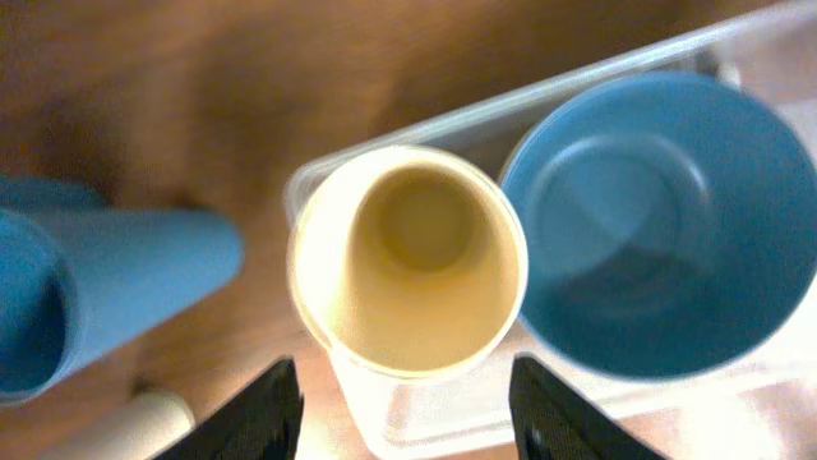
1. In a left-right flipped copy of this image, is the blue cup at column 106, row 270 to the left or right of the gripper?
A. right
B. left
A. right
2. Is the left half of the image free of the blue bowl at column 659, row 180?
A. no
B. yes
B. yes
